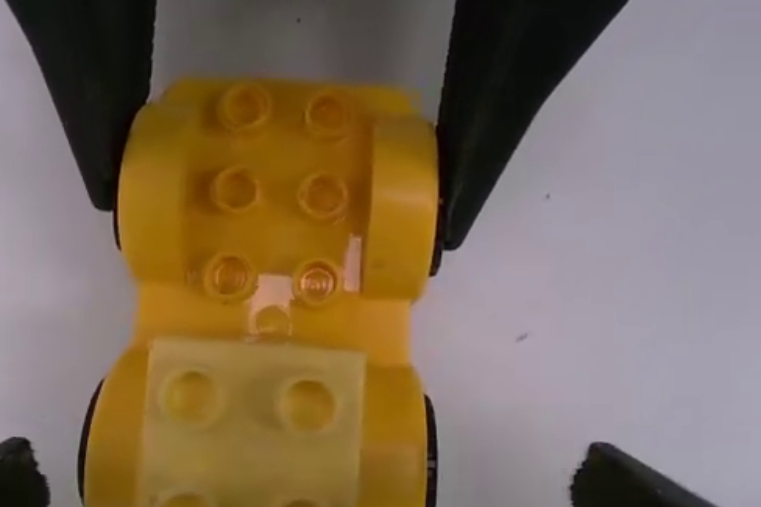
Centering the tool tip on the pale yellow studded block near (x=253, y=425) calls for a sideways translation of 0.8 centimeters left.
